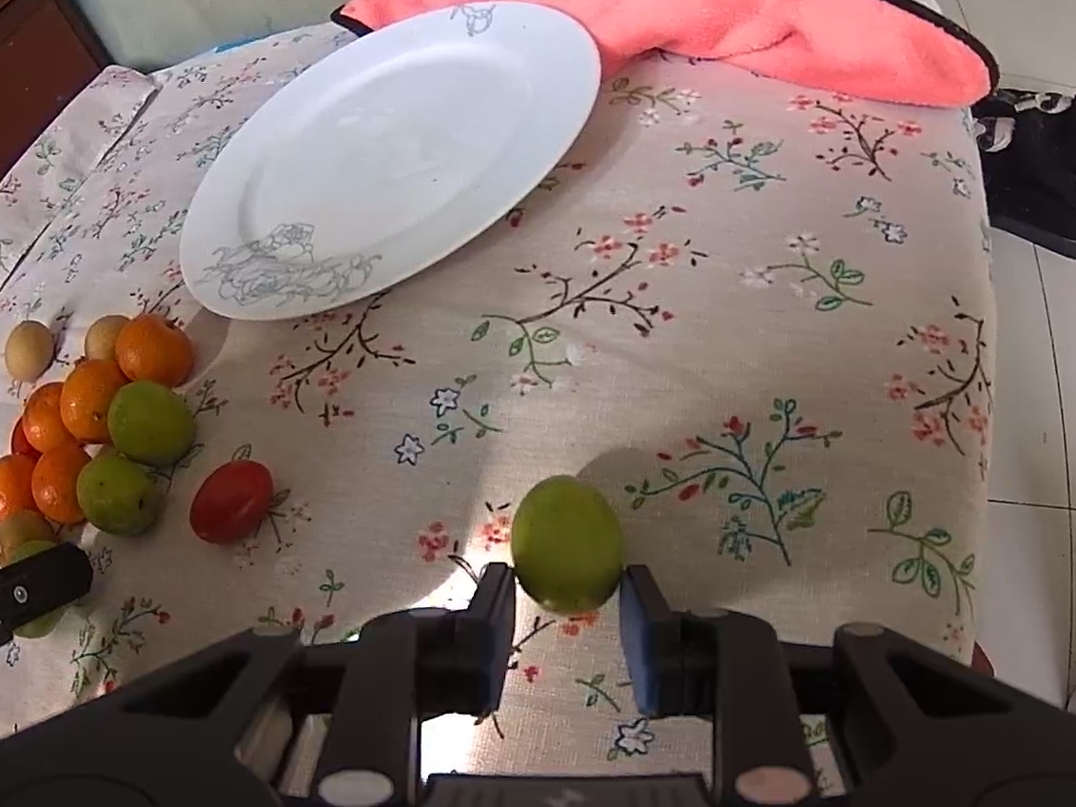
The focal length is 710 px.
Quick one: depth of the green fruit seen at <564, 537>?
~141 millimetres

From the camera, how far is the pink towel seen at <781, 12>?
~244 millimetres

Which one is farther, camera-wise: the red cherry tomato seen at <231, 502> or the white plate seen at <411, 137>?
the white plate

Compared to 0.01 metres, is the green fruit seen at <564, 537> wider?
yes

